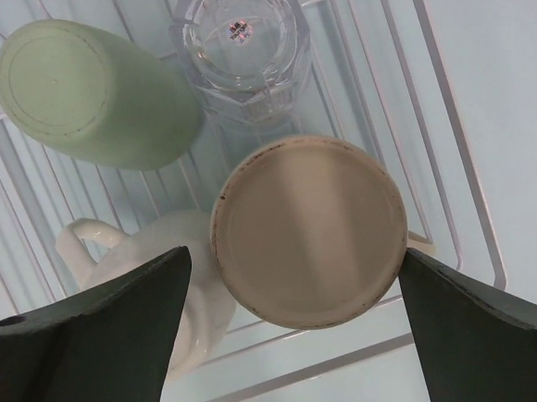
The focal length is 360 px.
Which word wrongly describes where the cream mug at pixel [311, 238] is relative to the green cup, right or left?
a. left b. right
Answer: a.
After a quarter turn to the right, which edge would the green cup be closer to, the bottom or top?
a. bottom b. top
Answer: b.
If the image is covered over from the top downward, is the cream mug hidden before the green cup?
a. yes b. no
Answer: b.
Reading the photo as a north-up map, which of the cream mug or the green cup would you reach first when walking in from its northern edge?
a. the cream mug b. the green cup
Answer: b.
